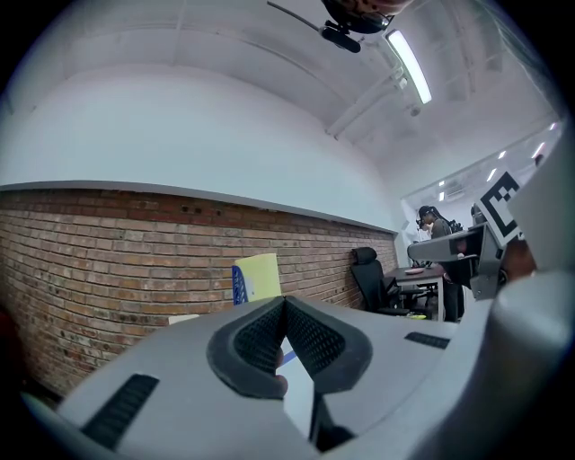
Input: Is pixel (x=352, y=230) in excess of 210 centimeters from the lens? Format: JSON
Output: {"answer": false}
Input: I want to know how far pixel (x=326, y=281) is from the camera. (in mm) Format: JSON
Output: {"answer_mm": 1038}
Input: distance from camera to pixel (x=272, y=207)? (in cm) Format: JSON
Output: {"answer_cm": 85.8}
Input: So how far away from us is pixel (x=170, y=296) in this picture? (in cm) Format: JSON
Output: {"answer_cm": 49.1}
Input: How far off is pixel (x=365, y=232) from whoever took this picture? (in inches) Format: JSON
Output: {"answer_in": 64.7}
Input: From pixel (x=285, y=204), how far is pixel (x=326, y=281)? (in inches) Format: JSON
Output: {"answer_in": 27.4}
